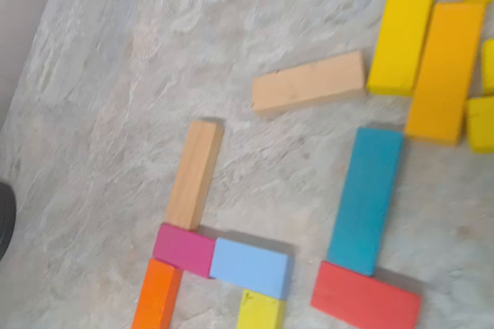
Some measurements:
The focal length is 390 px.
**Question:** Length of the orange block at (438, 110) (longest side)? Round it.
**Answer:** 9 centimetres

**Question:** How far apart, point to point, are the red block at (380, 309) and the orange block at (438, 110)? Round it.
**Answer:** 12 centimetres

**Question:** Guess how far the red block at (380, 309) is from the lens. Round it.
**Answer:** 23 centimetres

